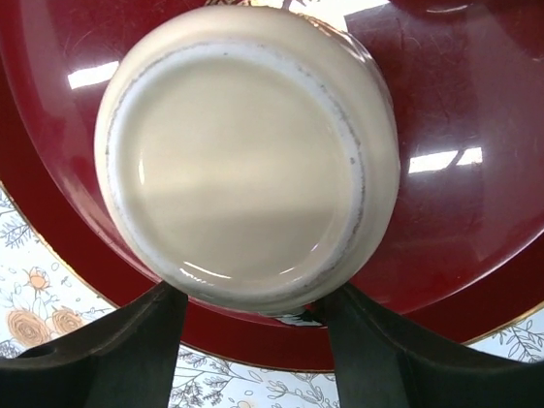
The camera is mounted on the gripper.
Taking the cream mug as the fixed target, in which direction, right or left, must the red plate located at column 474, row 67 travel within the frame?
left
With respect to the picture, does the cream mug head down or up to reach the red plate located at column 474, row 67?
up
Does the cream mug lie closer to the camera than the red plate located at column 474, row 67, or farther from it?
closer
